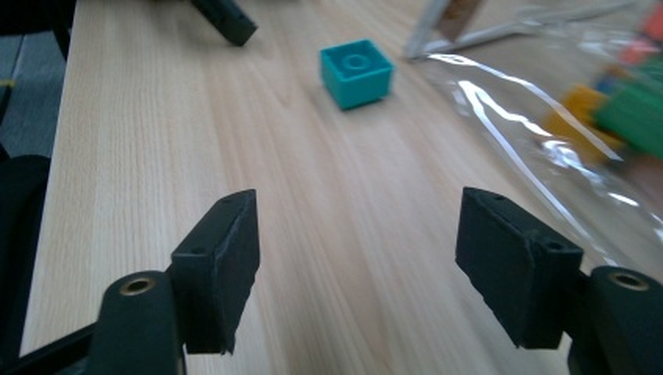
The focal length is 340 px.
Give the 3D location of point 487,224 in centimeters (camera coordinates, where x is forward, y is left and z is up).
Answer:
(8.4, -3.9, -0.9)

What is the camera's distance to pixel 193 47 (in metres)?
0.231

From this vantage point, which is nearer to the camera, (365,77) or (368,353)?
(368,353)

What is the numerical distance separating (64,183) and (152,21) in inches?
5.87

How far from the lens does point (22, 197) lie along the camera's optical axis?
0.755 ft

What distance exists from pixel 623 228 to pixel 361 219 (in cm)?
11.7

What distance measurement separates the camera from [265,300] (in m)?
0.133

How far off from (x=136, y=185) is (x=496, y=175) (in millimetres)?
176

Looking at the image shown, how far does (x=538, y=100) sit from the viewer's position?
0.658 feet

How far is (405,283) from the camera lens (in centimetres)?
13.8

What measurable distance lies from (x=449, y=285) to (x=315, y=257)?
0.056m

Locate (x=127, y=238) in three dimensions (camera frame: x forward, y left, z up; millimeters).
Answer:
(148, 89, -22)

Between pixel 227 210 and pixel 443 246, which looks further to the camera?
pixel 443 246

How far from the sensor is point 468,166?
0.172 metres

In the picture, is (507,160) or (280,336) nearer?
(280,336)

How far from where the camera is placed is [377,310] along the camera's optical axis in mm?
131

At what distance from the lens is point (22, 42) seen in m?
1.276
